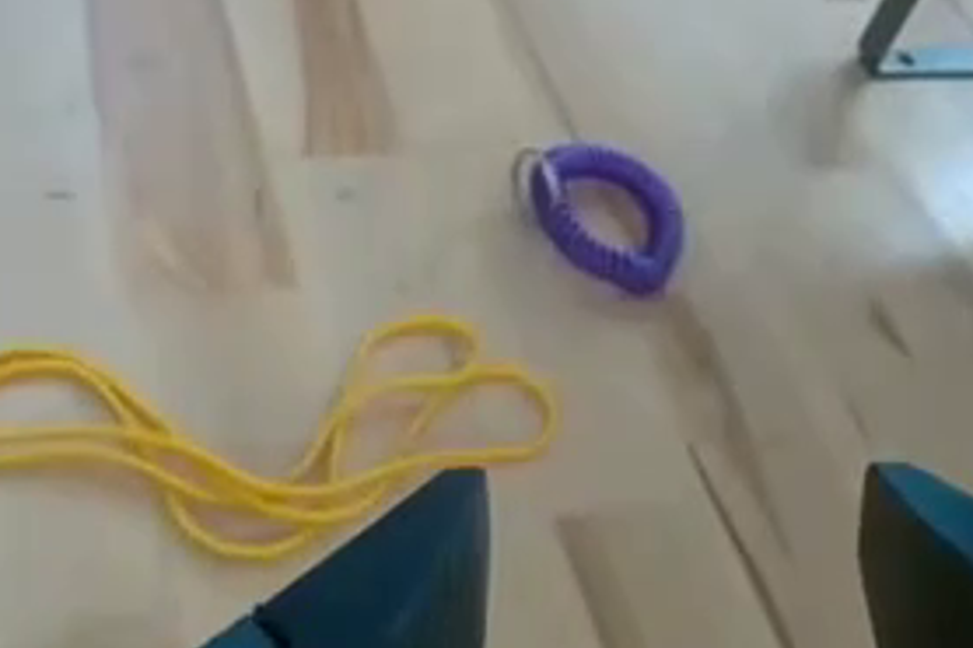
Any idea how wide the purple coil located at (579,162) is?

about 0.052 meters

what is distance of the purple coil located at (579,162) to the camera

about 0.347 meters

